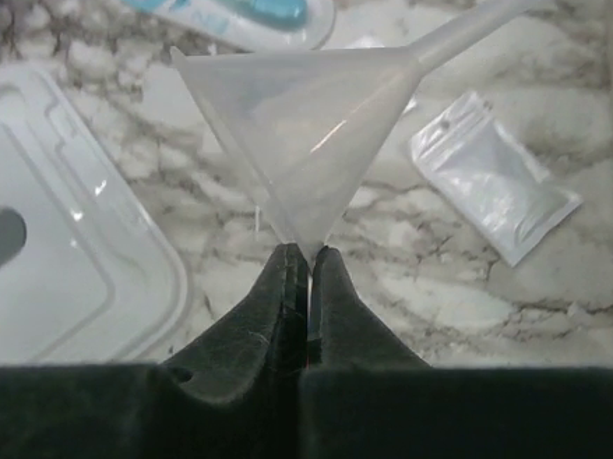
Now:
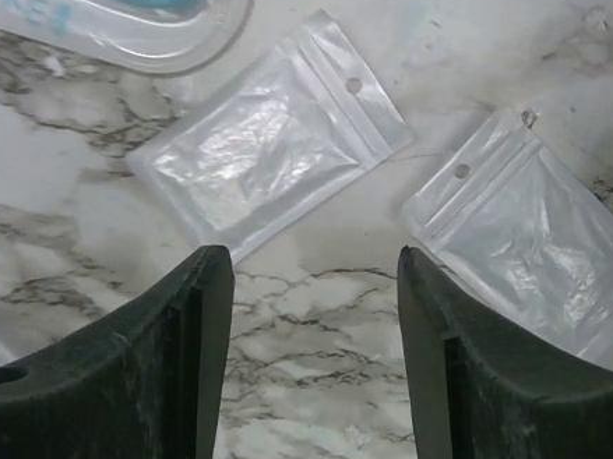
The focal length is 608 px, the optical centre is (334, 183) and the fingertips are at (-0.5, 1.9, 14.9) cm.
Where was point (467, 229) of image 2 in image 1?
[449, 162]
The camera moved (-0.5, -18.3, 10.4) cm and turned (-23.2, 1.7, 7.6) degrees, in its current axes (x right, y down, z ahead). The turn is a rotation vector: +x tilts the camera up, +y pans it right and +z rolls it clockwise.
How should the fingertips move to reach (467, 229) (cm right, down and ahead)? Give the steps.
Match in image 1: (449, 162)
Lens distortion: small
Without the rotation = (449, 162) rotated by (23.2, -1.7, -7.6) degrees = (420, -118)
Shift in y = -118 - 229 = -347 px
Pixels from centre = -118 - 183 = -301 px
Depth = (focal length * move down - pixels from centre * move ahead) / shift = (608 * (-18.3) - (-301) * 10.4) / (-347) = (-11126.4 - (-3130.4)) / (-347) = -7996 / (-347) = 23.0 cm
Right of the camera = (x - centre x) * depth / focal length = (467 - 334) * 23.0 / 608 = 5.0 cm
Down from the camera = (y - centre y) * depth / focal length = (229 - 183) * 23.0 / 608 = 1.7 cm
From the fingertips = (right, down, depth) - fingertips = (5.0, 1.7, 23.0) - (-0.5, 1.9, 14.9) = (5.5, -0.2, 8.1) cm
Is that point where the fingertips would close? no
